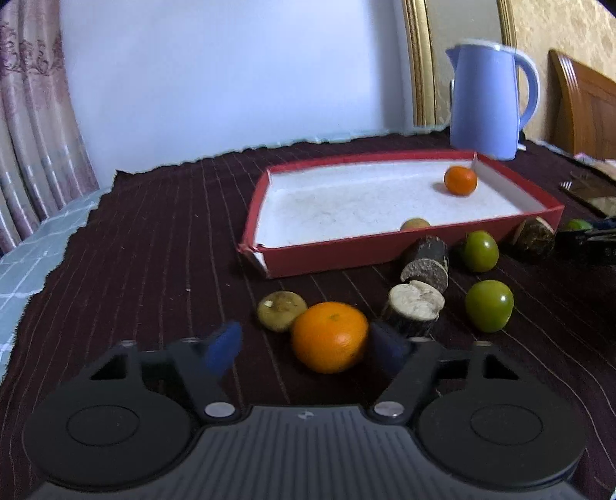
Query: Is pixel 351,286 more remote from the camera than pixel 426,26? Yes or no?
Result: No
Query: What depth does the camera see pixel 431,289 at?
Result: Looks like 5.8 in.
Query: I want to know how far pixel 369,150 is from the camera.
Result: 19.2 in or so.
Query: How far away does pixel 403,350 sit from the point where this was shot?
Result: It's roughly 3.8 in from the lens.
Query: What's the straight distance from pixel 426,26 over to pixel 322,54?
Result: They're about 13.1 in apart.
